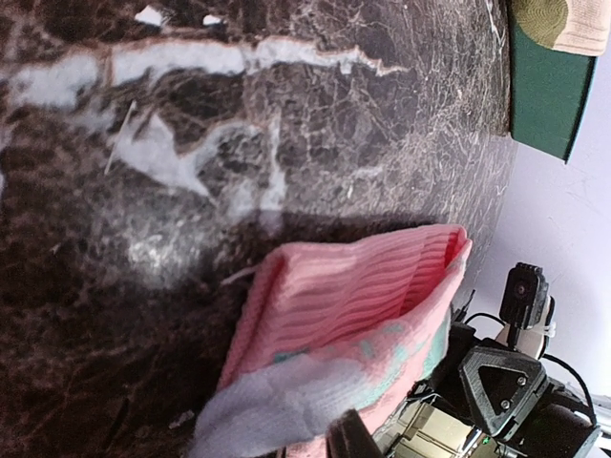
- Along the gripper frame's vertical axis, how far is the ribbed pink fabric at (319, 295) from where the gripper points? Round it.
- Up: 3 cm.
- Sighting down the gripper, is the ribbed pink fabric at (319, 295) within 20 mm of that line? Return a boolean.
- False
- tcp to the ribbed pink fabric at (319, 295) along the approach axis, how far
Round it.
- 1 cm.
